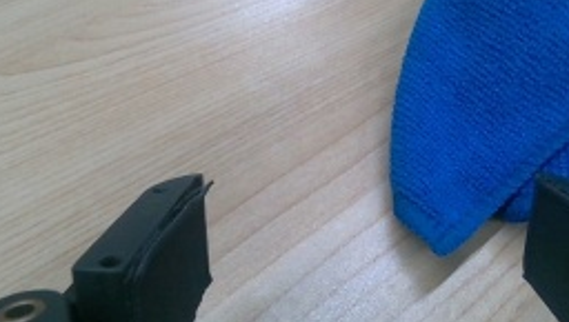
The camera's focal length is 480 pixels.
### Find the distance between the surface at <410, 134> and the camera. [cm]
14.3 centimetres

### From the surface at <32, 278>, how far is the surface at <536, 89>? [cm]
15.1 centimetres

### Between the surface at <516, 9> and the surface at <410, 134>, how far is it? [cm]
4.7 centimetres

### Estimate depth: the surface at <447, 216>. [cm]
13.0 centimetres

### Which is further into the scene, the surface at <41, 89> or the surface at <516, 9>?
the surface at <41, 89>

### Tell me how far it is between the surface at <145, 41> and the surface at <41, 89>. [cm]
4.1 centimetres

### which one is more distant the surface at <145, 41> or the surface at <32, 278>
the surface at <145, 41>

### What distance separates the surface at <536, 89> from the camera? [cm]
13.1 centimetres

